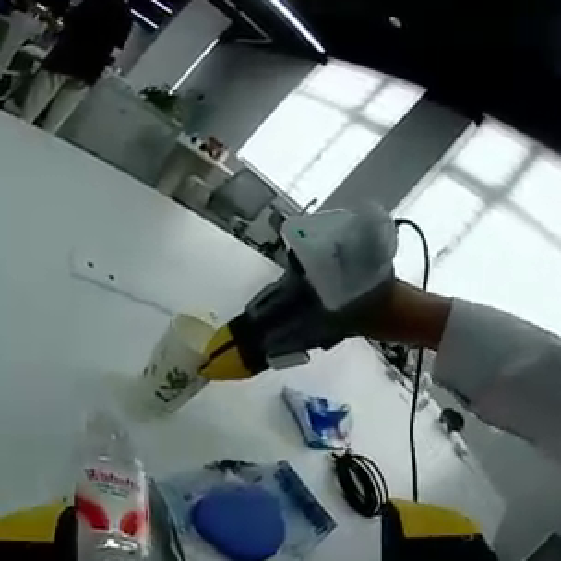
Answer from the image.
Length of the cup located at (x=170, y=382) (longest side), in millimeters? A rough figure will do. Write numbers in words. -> one hundred three millimetres
